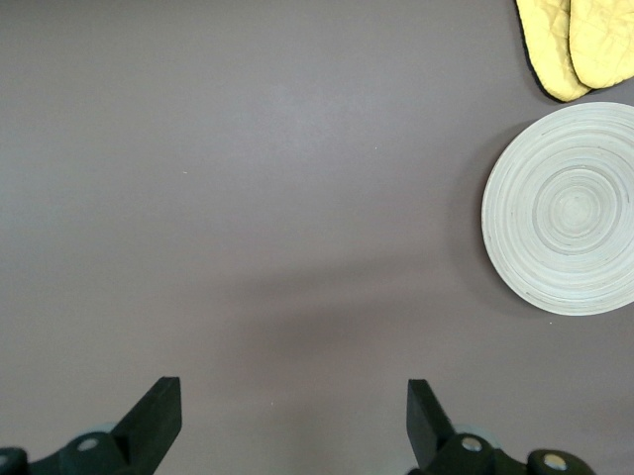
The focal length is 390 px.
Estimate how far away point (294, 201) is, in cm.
56.1
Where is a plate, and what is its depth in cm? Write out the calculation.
Pixel: (558, 207)
Opposite edges: (557, 111), (557, 313)
Apparent size = 313 − 111 = 202 px
Actual size ≈ 28.8 cm
Depth = focal length × actual size / apparent size = 390 × 28.8 / 202 = 55.6 cm
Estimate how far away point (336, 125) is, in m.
0.55
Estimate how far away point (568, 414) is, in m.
0.61
